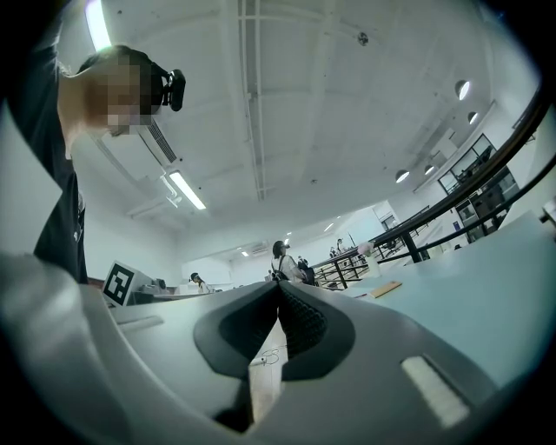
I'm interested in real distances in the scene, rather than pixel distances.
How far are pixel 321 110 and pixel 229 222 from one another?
367.6 cm

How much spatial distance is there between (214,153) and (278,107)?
1.500 meters

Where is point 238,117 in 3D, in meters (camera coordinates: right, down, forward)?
(-0.619, -1.643, 1.803)

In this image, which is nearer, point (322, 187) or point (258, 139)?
point (258, 139)

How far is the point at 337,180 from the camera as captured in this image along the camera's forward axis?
444.9 cm

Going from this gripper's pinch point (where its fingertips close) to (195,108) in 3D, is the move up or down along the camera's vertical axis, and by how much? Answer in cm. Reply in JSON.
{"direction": "up", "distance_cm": 176.5}

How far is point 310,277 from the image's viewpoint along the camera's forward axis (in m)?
2.363

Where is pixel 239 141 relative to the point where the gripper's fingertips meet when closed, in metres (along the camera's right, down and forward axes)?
(-0.677, -1.481, 2.081)

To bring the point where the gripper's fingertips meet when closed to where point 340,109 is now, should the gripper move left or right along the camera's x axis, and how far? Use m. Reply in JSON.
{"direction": "right", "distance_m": 1.383}

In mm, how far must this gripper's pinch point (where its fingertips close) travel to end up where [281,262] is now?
1742

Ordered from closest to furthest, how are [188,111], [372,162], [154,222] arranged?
1. [188,111]
2. [154,222]
3. [372,162]

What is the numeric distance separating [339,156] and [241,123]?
9.554 ft

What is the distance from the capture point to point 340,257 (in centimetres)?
192.3

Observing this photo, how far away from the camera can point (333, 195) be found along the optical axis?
4243 mm

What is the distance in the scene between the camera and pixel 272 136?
8.230 ft

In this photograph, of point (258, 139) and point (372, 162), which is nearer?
point (258, 139)

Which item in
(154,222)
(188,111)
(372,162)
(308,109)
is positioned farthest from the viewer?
(372,162)

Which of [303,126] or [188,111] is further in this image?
[303,126]

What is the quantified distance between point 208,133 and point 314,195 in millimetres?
3422

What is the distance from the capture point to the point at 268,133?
7.993 ft

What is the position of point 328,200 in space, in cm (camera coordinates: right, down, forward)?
(172.4, -61.6, 419.3)

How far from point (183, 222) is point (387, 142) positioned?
271.70 inches

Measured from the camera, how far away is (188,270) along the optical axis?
3.490 m

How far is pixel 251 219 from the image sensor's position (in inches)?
154.39

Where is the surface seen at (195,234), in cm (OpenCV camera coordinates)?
(-246.4, 46.7, 367.5)

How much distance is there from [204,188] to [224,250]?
1.800 metres

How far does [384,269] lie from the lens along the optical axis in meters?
0.863
